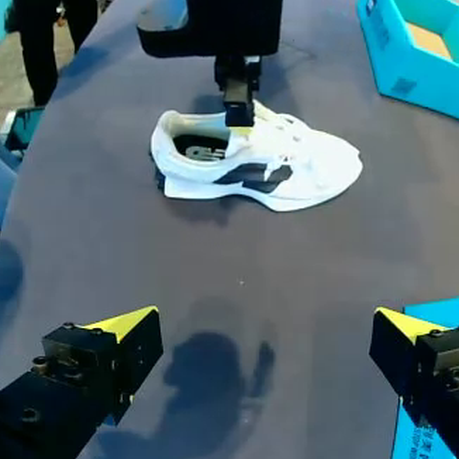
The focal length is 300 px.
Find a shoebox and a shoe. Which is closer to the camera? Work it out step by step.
Shoebox: at (434, 62), depth: about 43.5 cm
Shoe: at (286, 165), depth: about 36.6 cm
Compare the depths: 36.6 < 43.5
Answer: shoe
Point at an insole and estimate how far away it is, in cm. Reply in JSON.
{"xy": [206, 148], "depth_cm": 38.9}
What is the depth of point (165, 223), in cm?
38.9
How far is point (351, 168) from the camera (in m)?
0.41
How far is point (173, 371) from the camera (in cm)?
32.2
